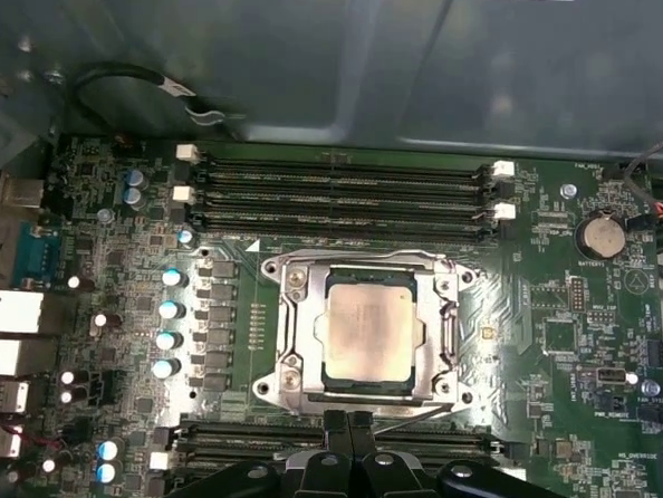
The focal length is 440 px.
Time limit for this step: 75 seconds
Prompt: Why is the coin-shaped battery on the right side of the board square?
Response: The coin-shaped battery isn't square; it's round.

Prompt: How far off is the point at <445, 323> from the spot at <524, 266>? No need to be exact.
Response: Roughly 5 cm

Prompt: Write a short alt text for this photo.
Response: A top-down view of a green computer circuit board with a metal-framed processor socket and a black gripper at the bottom edge.

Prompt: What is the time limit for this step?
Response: 75 seconds

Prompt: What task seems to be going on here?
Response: Working on computer hardware

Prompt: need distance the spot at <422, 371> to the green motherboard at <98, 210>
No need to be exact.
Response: Roughly 17 cm

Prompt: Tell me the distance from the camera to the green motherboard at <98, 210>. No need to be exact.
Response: Roughly 21 cm

